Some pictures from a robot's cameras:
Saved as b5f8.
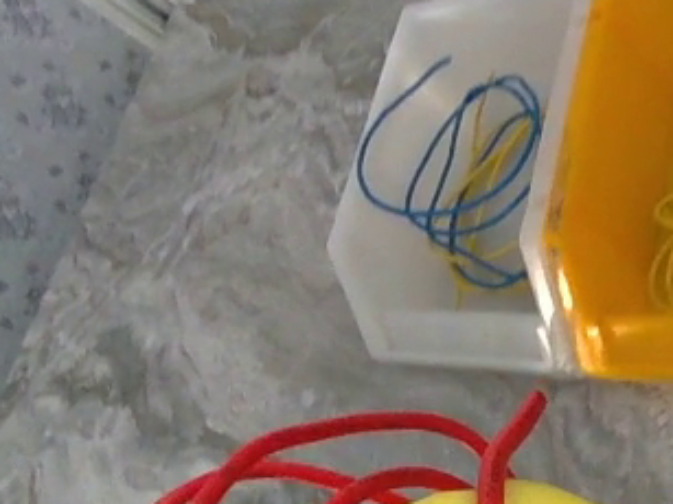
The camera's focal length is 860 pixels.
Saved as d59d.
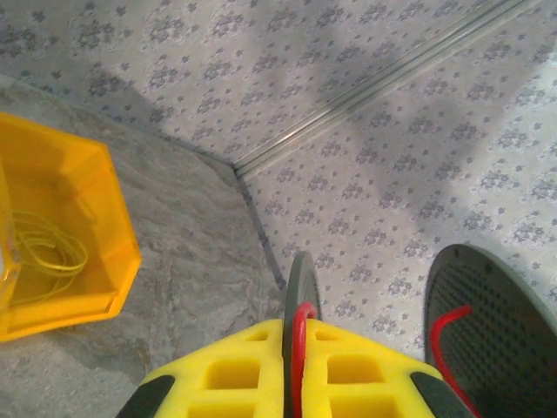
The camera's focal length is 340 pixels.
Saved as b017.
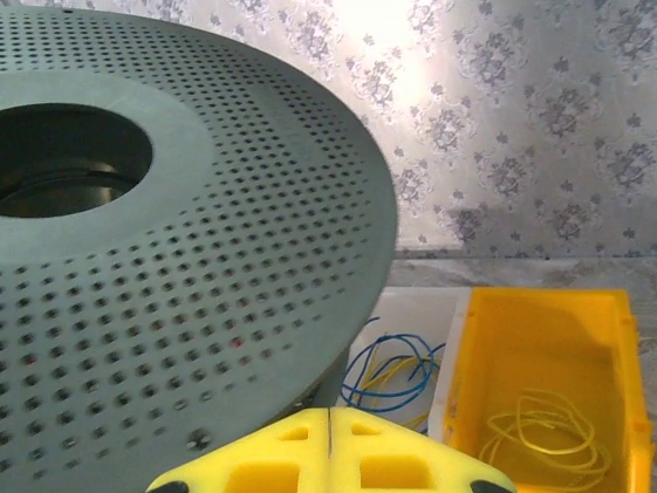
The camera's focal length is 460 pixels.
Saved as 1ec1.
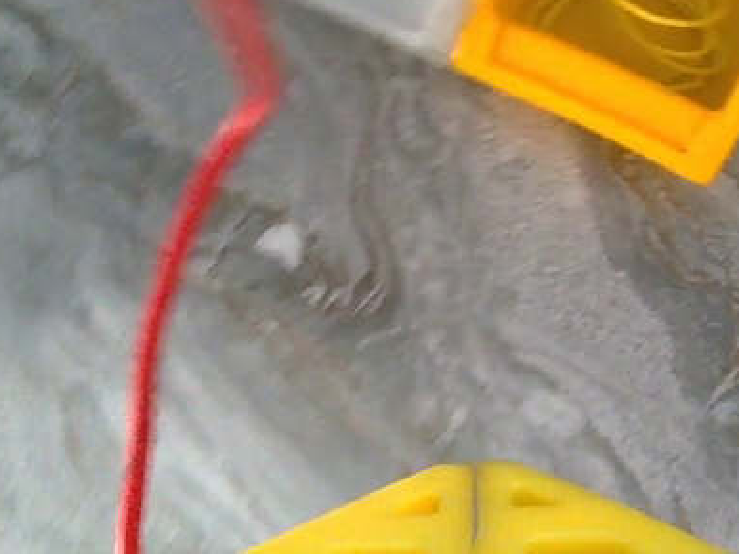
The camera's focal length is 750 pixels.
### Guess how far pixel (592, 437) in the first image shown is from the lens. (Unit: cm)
36.6 cm

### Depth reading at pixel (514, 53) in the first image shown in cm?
42.3 cm

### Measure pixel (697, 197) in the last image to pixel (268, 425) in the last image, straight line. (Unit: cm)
20.4 cm

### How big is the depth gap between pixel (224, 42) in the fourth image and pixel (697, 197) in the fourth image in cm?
5.3 cm

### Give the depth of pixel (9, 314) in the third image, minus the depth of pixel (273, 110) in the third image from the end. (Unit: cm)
-64.3 cm

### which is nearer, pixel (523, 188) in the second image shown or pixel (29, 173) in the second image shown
Pixel (29, 173) in the second image shown

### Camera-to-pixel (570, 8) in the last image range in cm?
33.4 cm

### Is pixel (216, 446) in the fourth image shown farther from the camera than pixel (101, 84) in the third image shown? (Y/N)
Y

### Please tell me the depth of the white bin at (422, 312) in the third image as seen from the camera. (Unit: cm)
44.0 cm

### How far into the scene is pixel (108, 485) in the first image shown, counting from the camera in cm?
59.9 cm

